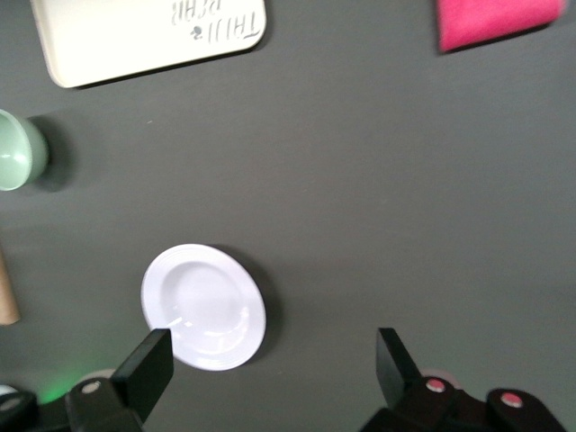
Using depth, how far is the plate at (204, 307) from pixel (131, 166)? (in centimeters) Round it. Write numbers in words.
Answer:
twenty-seven centimetres
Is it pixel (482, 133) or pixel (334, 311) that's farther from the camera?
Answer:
pixel (334, 311)
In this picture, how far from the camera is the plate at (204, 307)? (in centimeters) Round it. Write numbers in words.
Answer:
fifty-nine centimetres
